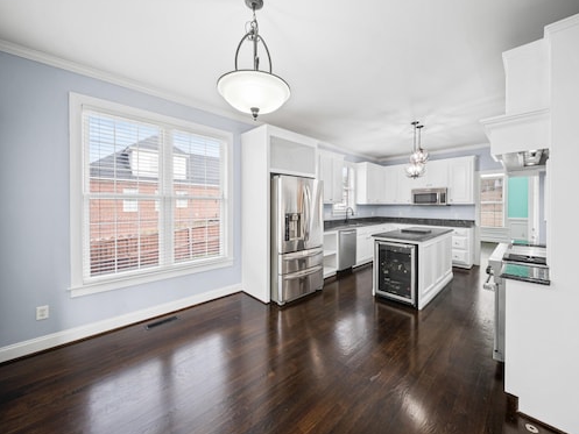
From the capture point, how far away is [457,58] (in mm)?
2225

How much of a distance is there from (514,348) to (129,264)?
11.9ft

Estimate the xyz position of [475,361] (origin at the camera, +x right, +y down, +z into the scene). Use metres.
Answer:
(1.66, 1.27, 2.23)

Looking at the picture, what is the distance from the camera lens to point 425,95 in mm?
3024

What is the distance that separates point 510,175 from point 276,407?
3205 mm

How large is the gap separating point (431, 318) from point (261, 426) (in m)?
2.37

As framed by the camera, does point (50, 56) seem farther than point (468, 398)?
Yes

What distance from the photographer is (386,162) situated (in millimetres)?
6991

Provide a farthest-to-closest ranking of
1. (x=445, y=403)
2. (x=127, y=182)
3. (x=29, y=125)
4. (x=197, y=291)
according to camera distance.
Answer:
(x=197, y=291)
(x=127, y=182)
(x=29, y=125)
(x=445, y=403)

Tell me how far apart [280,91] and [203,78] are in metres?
1.68

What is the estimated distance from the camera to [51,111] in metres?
2.41

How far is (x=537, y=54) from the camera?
160 centimetres

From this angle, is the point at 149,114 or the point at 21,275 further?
the point at 149,114

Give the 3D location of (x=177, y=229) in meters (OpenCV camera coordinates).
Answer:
(-1.46, 0.16, 3.36)

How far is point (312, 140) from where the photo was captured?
3947 mm

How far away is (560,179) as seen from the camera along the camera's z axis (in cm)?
144

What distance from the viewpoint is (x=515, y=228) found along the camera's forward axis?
7.20m

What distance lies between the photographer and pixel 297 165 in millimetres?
4015

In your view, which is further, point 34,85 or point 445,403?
point 34,85

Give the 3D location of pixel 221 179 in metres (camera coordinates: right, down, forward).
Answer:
(-0.99, -0.57, 3.74)

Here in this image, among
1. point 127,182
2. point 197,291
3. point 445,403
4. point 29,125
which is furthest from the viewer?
point 197,291

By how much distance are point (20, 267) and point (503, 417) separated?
395 centimetres

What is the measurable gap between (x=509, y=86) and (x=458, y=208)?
4.76 meters
